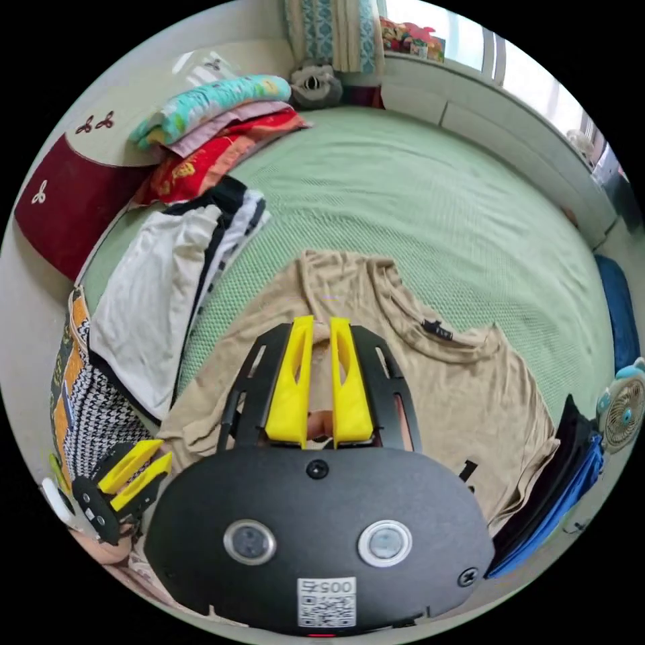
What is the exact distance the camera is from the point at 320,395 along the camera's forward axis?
193 mm

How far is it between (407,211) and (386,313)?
19.6cm

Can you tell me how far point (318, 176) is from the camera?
0.32m

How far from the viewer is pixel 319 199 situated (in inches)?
11.08

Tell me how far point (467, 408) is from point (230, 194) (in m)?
0.40

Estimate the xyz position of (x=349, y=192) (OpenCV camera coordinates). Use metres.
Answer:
(0.045, -0.240, 0.286)

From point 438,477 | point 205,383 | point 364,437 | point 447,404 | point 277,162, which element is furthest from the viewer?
point 277,162

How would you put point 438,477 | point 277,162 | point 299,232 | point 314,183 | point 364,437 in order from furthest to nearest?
point 277,162 > point 314,183 > point 299,232 > point 364,437 > point 438,477

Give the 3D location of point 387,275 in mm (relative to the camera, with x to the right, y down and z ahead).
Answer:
(80, -65, 225)

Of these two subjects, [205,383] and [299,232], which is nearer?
[205,383]

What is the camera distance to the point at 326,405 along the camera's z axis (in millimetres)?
190

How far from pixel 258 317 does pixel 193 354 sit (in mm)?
110

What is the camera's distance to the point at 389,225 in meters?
0.25

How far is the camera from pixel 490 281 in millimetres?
217

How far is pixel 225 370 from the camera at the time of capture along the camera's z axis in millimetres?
206

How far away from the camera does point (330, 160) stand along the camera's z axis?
339mm

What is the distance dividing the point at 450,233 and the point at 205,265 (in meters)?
0.36

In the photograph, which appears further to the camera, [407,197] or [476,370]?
[407,197]

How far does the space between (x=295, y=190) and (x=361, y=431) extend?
0.39 m

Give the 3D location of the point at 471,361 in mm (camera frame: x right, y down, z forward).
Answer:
(178, 41, 184)

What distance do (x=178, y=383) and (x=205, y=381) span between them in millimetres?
54

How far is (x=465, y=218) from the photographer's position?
0.26 meters
